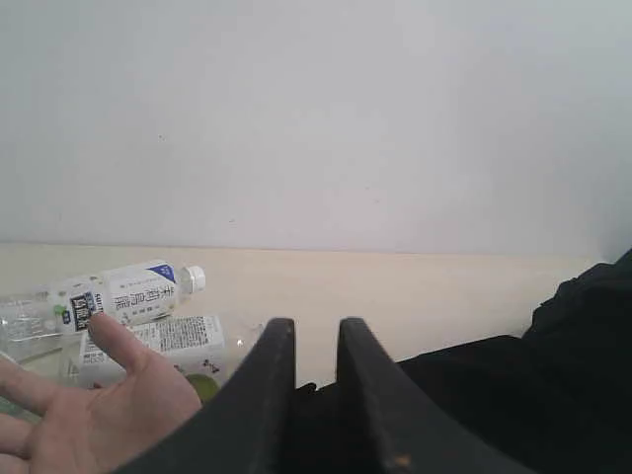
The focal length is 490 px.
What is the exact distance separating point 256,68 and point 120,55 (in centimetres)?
17.0

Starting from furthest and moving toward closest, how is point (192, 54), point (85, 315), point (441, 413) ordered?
point (192, 54)
point (85, 315)
point (441, 413)

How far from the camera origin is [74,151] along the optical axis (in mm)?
668

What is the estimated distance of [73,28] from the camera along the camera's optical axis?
0.605 metres

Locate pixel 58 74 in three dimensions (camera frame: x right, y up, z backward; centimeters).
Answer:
(-32.6, 18.4, -62.7)

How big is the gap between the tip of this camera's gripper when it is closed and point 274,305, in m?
0.463

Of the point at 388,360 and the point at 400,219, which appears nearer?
the point at 388,360

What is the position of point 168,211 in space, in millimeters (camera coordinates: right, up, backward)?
(-211, 10, -704)

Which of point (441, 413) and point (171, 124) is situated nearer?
point (441, 413)

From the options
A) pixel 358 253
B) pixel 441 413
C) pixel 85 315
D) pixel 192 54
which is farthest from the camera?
pixel 358 253

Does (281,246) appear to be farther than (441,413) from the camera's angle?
Yes

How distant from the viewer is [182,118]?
2.134 feet

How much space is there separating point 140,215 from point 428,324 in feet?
1.406

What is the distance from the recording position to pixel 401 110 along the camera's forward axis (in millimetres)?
648

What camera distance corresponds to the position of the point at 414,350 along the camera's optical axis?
0.507 metres

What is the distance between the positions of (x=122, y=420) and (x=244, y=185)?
0.432m

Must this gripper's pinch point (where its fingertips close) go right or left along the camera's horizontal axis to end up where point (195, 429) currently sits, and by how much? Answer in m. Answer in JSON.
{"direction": "left", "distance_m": 0.019}

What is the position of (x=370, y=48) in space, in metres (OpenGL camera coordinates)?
(0.071, 0.214, -0.616)

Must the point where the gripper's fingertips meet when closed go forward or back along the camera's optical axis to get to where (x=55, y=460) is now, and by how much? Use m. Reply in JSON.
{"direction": "forward", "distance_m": 0.155}

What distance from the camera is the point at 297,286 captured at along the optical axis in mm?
620

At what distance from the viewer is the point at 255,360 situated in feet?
0.306

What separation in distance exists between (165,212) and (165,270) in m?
0.198

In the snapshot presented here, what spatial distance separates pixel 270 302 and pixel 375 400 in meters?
0.511

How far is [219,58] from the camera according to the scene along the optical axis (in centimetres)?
62.0

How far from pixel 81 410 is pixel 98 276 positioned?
20.8cm

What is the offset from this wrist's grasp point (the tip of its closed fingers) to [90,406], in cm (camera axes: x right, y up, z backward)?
(-14.0, -8.2, -18.3)

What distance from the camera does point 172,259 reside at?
26.75 inches
